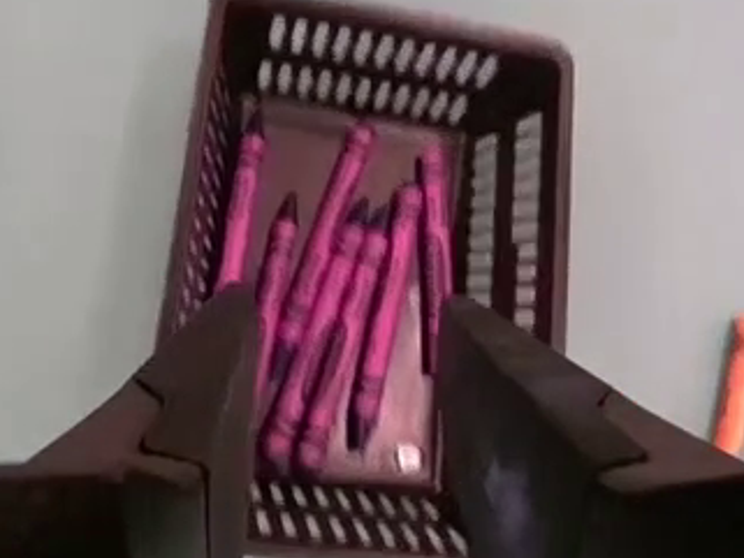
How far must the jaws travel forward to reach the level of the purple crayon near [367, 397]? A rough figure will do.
Approximately 0.11 m.
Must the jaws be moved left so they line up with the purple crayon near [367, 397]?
No.
